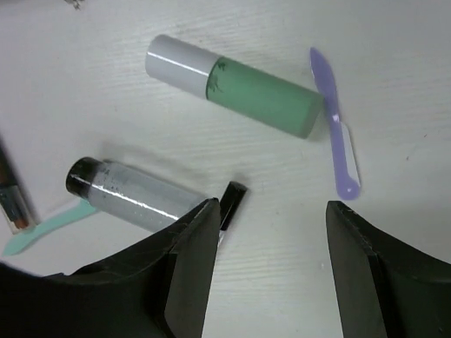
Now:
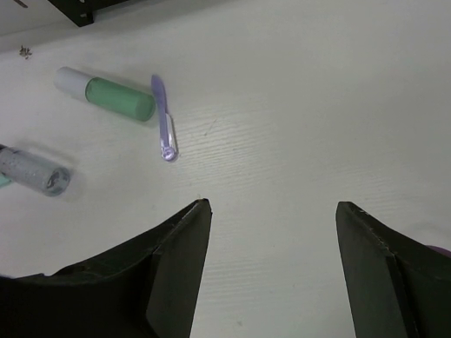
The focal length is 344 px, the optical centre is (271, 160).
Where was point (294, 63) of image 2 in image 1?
out of view
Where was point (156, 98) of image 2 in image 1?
[322, 92]
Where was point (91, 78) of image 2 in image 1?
[214, 62]
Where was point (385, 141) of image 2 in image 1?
out of view
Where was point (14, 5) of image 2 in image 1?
out of view
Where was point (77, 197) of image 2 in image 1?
hidden
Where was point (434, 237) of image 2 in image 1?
out of view
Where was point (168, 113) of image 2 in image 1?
[342, 119]
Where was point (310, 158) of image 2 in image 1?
out of view
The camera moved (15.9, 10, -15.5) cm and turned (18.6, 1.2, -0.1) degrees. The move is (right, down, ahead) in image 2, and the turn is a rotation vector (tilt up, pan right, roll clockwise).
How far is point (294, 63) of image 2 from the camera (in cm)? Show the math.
In image 1: out of view, so can't triangulate
Depth by eye ≈ 37.6 cm
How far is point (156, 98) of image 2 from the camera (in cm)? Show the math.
In image 1: (322, 92)
Lens distortion: small
Without the rotation = (322, 92) rotated by (-18.6, -1.2, 0.1) degrees = (314, 205)
Disparity in x = 314 − 156 = 158 px
Pixels from centre = 314 − 271 = 43 px
Depth = (focal length × move right − pixels from centre × move ahead) / disparity = (344 × 15.9 − 43 × (-15.5)) / 158 = (5469.6 − (-666.5)) / 158 = 6136.1 / 158 = 38.8 cm
